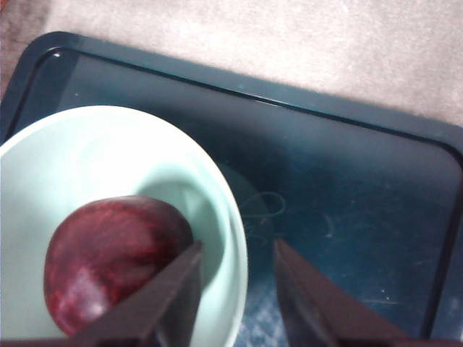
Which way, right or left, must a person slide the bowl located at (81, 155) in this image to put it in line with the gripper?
right
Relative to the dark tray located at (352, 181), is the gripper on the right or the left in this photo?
left
